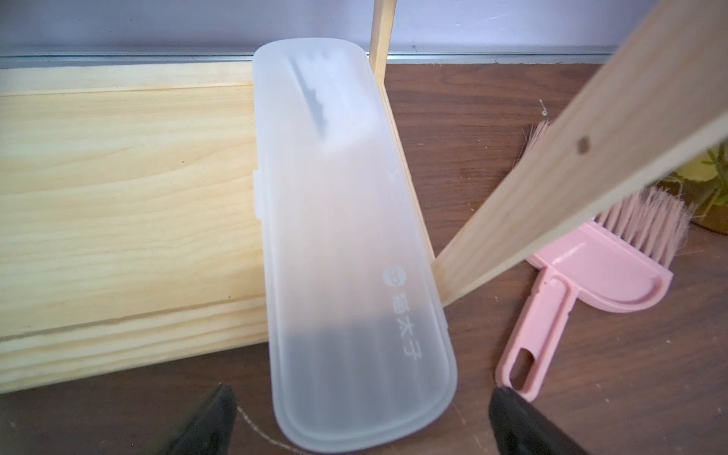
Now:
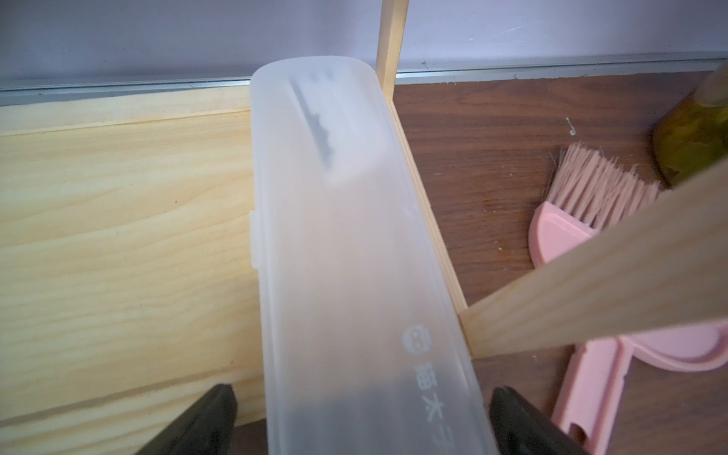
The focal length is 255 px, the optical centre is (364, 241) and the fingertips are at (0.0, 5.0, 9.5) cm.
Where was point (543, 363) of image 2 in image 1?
[503, 303]
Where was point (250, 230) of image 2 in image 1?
[254, 186]
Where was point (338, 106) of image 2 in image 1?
[332, 83]
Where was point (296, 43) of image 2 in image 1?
[294, 22]
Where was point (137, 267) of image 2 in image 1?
[148, 214]
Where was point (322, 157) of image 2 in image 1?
[317, 127]
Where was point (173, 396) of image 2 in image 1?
[179, 319]
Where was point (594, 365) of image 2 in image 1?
[545, 303]
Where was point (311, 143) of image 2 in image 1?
[307, 115]
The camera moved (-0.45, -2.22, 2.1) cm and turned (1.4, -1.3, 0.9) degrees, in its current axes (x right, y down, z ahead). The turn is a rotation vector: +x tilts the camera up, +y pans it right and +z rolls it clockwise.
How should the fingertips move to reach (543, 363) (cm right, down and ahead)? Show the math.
In image 1: (503, 303)
Lens distortion: small
Corrected for the turn = (503, 303) rotated by (-1.4, 1.3, -0.9) degrees = (513, 308)
Shift in y = 308 - 363 = -55 px
Pixels from centre = 308 - 241 = 67 px
Depth = (focal length * move down - pixels from centre * move ahead) / shift = (255 * (-2.22) - 67 * 2.1) / (-55) = (-566.1 - 140.7) / (-55) = -706.8 / (-55) = 12.9 cm
Right of the camera ~ 9.1 cm
Down from the camera ~ 5.7 cm
From the fingertips = (right, down, depth) - fingertips = (9.1, 5.7, 12.9) - (0.0, 5.0, 9.5) = (9.1, 0.7, 3.4) cm
If I closed now, would that point be between the fingertips? no
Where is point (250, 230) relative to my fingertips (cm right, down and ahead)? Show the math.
In image 1: (254, 186)
Lens distortion: small
Corrected for the turn = (254, 186) rotated by (-1.4, 1.3, -0.9) degrees = (261, 195)
Shift in y = 195 - 230 = -35 px
Pixels from centre = 195 - 241 = -46 px
Depth = (focal length * move down - pixels from centre * move ahead) / shift = (255 * (-2.22) - (-46) * 2.1) / (-35) = (-566.1 - (-96.6)) / (-35) = -469.5 / (-35) = 13.4 cm
Right of the camera = (x - centre x) * depth / focal length = (250 - 364) * 13.4 / 255 = -6.0 cm
Down from the camera = (y - centre y) * depth / focal length = (230 - 241) * 13.4 / 255 = -0.6 cm
From the fingertips = (right, down, depth) - fingertips = (-6.0, -0.6, 13.4) - (0.0, 5.0, 9.5) = (-6.0, -5.6, 3.9) cm
If I closed now, would that point be between the fingertips? no
